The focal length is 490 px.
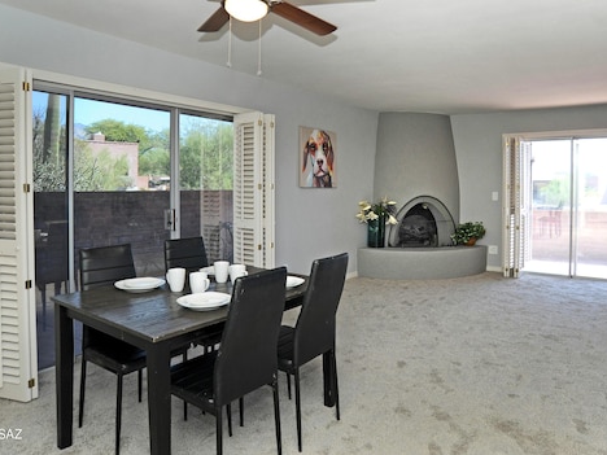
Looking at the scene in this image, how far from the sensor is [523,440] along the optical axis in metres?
2.34

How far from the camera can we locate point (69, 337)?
7.97 feet

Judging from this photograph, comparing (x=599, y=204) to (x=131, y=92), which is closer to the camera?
(x=131, y=92)

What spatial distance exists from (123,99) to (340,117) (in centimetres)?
298

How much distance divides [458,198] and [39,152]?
5.60 meters

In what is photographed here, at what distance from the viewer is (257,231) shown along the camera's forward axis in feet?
15.3

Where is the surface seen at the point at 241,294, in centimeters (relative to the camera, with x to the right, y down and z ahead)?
(-24, 26, 193)

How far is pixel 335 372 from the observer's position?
2688mm

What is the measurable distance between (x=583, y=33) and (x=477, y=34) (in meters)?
0.75

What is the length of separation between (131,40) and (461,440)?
360cm

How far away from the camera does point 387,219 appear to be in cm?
679

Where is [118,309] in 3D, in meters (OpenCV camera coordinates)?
(-0.82, 0.36, 2.24)

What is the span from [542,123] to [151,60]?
5.18 meters

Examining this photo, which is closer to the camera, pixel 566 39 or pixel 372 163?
pixel 566 39

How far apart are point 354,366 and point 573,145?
16.5ft

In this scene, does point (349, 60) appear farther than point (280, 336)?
Yes

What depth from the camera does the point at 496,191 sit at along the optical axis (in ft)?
22.8

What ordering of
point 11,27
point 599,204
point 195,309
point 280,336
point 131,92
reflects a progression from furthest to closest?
point 599,204
point 131,92
point 11,27
point 280,336
point 195,309

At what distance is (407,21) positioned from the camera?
324cm

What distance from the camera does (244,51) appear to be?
4.07 m

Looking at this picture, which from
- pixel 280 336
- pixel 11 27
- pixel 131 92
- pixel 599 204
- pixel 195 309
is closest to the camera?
pixel 195 309

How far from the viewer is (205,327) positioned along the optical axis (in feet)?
6.85

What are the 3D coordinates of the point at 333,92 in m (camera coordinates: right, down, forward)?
(0.36, -1.56, 5.61)
